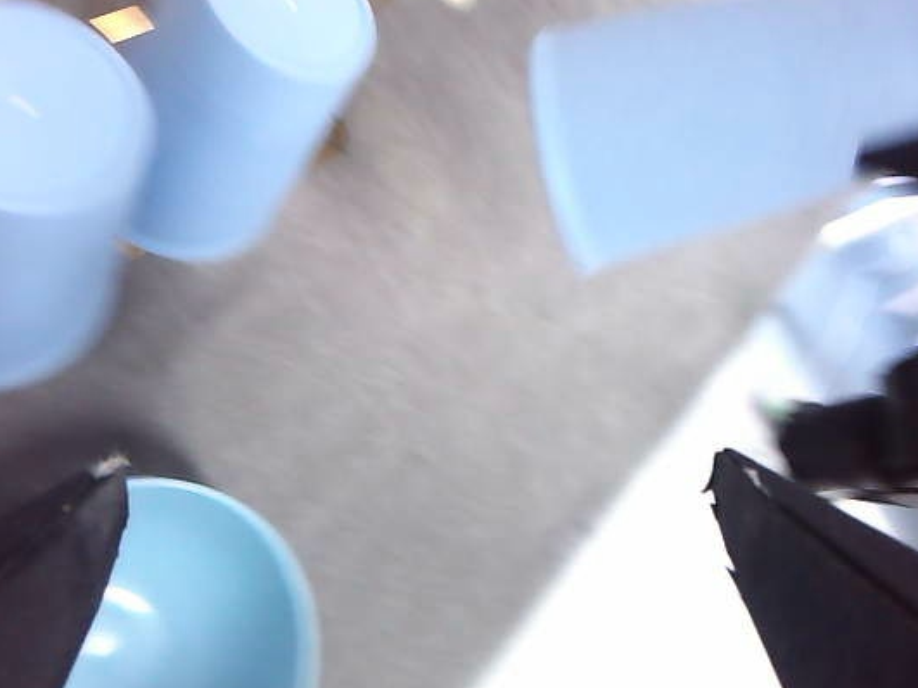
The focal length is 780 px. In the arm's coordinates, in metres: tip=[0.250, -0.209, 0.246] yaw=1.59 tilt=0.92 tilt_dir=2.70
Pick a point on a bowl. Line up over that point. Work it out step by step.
Bowl: at (203, 602)
Where the gripper would land: (138, 583)
Error right in the picture ≈ 0.024 m
Error up in the picture ≈ -0.005 m
Picture right, in the arm's axes = (cos(yaw), sin(yaw)) = (cos(1.59), sin(1.59)) = (-0.019, 1.000)
Picture up, in the arm's axes = (-sin(yaw), cos(yaw)) = (-1.000, -0.019)
Move = error right × picture right + error up × picture up = 0.024 × (-0.019, 1.000) + (-0.005) × (-1.000, -0.019) = (0.005, 0.024) m
New position = tip + move = (0.250, -0.209) + (0.005, 0.024) = (0.255, -0.185) m
Distance to move = √(0.005² + 0.024²) = 0.025 m
Lined up already (within 0.02 m)? 0.025 ≥ 0.02, so no
